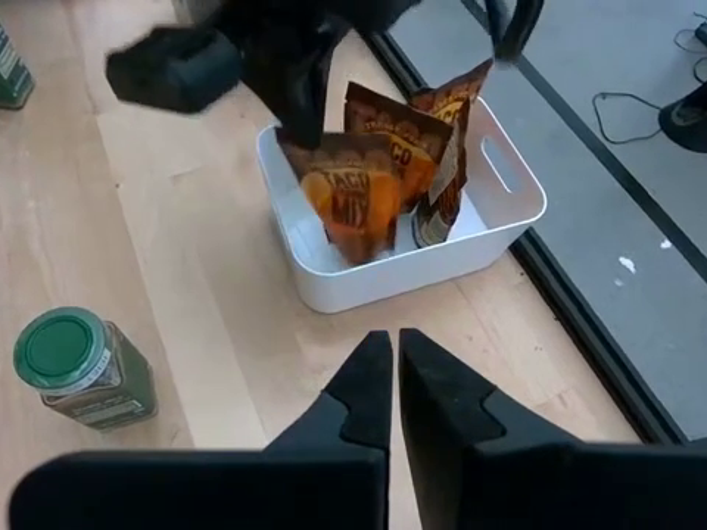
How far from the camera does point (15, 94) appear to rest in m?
0.436

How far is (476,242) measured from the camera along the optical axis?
0.350 meters

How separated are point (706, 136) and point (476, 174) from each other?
1812 millimetres

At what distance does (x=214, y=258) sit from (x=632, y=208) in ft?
5.270

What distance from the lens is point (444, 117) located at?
0.370 metres

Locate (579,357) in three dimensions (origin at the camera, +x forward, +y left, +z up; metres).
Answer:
(0.387, -0.182, -0.074)

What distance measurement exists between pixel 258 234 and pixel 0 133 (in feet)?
0.870

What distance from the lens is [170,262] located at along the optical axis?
38.9 cm

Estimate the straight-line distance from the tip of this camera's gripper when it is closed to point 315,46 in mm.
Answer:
199

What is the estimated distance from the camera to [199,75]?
0.630 feet

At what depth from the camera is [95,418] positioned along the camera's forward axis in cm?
28.9

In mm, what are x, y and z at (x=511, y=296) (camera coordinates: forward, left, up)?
(408, -134, -27)

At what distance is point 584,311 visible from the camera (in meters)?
0.388

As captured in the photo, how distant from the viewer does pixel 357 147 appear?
0.335 metres

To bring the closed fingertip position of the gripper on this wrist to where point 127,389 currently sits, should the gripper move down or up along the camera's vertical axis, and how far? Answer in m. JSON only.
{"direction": "down", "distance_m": 0.055}

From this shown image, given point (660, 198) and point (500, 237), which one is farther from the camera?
point (660, 198)

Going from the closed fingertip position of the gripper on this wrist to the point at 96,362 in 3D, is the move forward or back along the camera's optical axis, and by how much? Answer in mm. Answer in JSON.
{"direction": "forward", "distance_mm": 134}

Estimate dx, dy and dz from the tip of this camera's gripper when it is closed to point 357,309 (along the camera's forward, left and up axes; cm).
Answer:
(27.8, 0.6, -1.8)

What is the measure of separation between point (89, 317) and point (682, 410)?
1.483 metres

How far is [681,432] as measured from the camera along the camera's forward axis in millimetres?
352

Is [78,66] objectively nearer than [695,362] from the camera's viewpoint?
Yes

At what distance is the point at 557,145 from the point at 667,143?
442mm

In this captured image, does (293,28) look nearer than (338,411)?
No

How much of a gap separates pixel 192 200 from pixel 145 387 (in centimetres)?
17.3

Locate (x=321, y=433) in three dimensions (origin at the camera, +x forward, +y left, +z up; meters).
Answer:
(0.061, 0.004, -0.022)

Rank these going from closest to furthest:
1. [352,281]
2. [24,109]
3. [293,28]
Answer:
[293,28]
[352,281]
[24,109]

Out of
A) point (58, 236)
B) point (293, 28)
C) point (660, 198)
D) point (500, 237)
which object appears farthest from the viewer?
point (660, 198)
